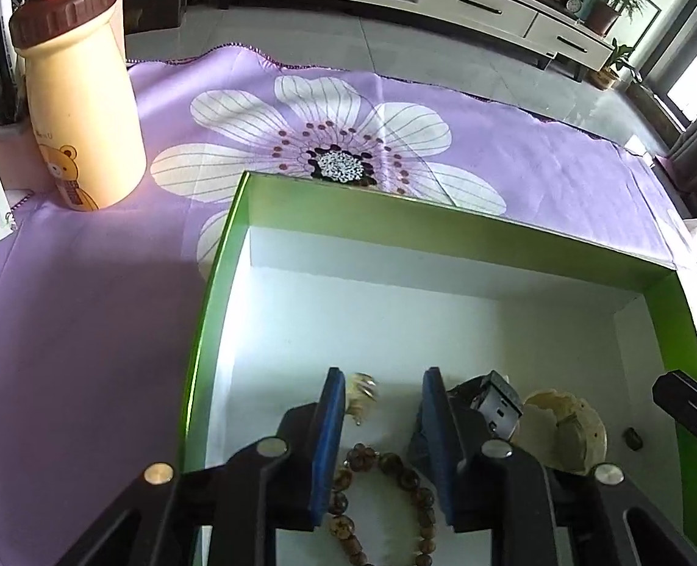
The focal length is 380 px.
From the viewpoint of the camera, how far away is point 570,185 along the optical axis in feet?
1.062

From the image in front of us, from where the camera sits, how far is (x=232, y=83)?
288 mm

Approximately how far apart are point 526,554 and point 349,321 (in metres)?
0.161

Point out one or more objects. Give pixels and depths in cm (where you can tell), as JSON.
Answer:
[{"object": "brown bead bracelet", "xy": [382, 512]}, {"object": "pencil holder", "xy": [1, 140]}, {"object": "cream bear bottle", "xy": [77, 97]}, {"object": "black watch", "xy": [495, 405], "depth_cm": 13.0}, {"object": "green box", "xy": [227, 256], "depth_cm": 13.6}, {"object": "small pale trinket", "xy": [362, 390], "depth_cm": 17.9}]

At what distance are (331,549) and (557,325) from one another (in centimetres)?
19.8

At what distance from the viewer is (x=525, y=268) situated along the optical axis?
19.4cm

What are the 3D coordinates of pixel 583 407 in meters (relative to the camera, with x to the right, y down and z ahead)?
(0.125, 0.068, 0.165)

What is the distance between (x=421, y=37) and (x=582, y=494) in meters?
1.806

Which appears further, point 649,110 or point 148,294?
point 649,110

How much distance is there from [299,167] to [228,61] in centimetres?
14.7

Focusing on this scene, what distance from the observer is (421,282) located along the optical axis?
211mm

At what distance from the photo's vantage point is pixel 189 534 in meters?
0.065

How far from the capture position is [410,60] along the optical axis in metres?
1.278

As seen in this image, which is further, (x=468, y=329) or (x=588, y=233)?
(x=588, y=233)

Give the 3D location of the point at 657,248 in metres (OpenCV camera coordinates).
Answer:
(0.347, -0.040, 0.317)

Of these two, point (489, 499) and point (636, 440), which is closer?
point (489, 499)

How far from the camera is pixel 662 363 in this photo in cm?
18.6

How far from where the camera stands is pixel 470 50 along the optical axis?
147.5cm
